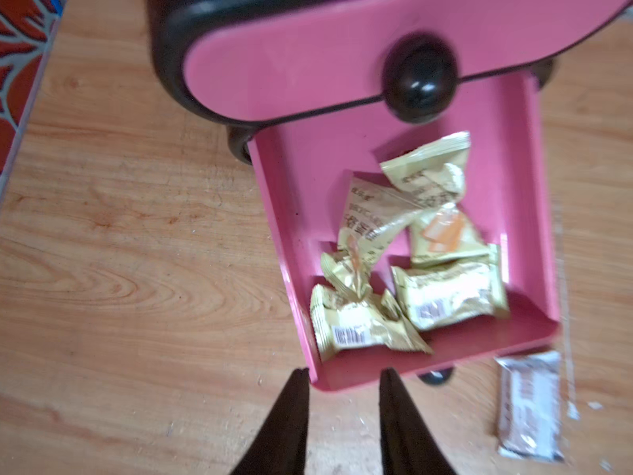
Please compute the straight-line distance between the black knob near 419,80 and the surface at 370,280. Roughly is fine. 13 centimeters
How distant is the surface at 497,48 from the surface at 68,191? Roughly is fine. 38 centimeters
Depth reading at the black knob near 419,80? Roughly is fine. 10 centimeters
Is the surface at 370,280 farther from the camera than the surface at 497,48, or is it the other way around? the surface at 370,280
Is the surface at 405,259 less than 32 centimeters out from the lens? yes
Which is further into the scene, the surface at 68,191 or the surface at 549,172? the surface at 68,191
